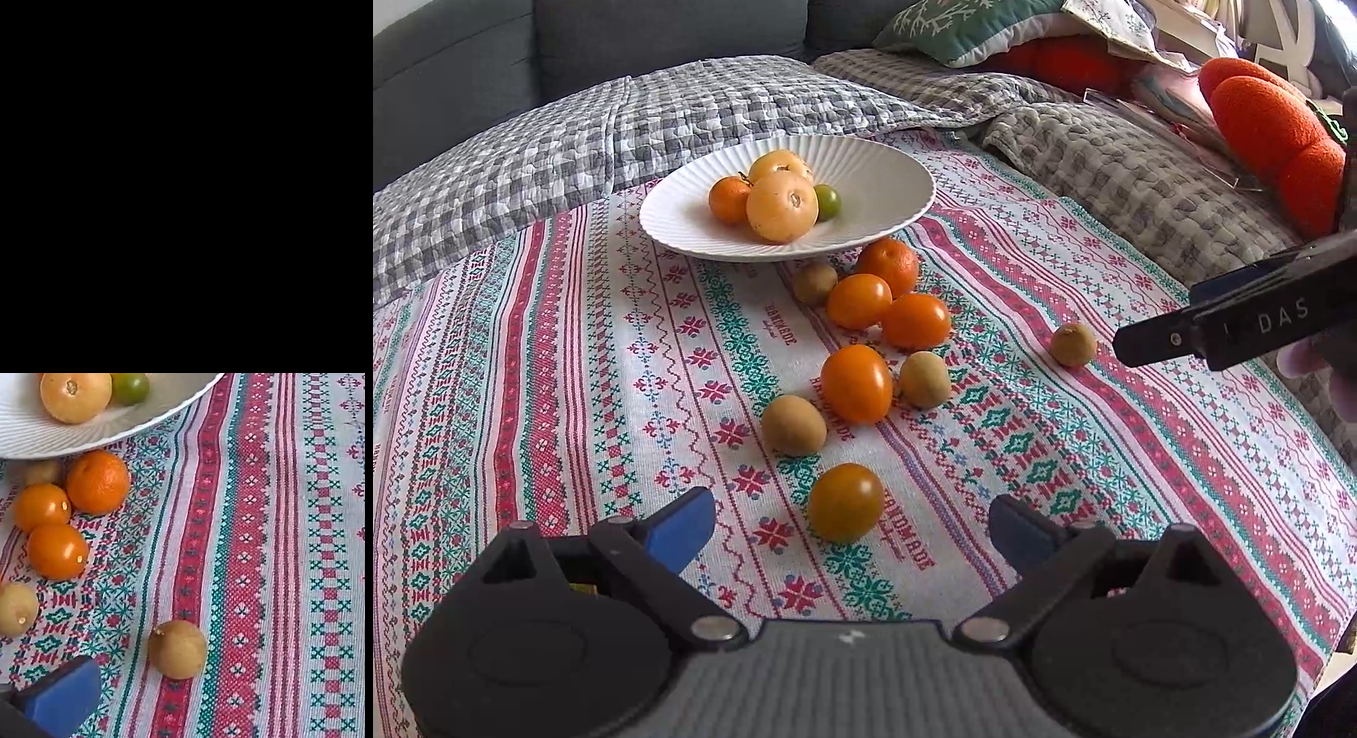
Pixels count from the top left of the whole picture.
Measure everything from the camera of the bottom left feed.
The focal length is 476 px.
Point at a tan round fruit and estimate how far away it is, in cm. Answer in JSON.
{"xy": [178, 649], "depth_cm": 19.3}
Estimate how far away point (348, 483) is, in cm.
26.5
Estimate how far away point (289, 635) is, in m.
0.21
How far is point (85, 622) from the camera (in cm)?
22.7
